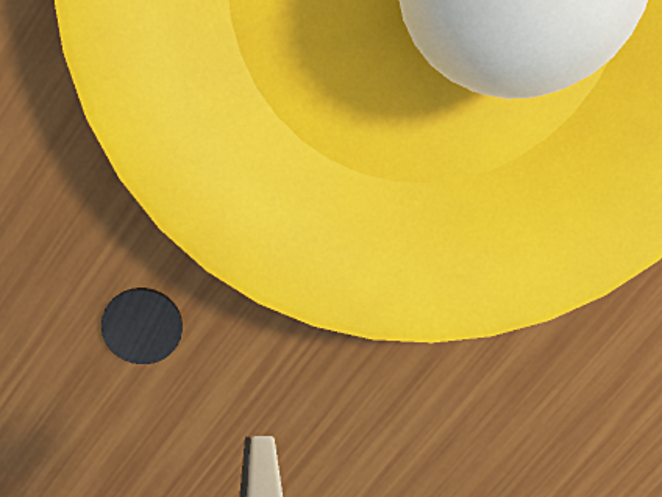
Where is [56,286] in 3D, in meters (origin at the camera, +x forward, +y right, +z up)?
(0.230, -0.080, -0.011)

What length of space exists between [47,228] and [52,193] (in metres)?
0.01

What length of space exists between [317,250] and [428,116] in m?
0.05

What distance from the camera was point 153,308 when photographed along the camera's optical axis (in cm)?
23.3

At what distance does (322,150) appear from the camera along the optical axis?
0.22 metres

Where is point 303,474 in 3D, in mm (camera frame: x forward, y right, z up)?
(256, -9, -73)

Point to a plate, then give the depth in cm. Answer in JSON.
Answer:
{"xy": [406, 160], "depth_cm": 22.6}

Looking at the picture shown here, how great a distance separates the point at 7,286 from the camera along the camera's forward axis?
22.9 centimetres

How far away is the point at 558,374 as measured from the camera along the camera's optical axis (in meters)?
0.26

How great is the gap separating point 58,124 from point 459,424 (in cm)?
15.2

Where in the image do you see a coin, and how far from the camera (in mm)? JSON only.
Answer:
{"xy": [141, 325], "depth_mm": 234}

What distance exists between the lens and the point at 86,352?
0.24m

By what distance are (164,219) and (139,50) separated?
1.70 inches

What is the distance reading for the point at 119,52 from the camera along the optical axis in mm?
197

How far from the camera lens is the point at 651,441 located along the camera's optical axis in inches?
10.44

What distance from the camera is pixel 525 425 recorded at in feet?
0.85
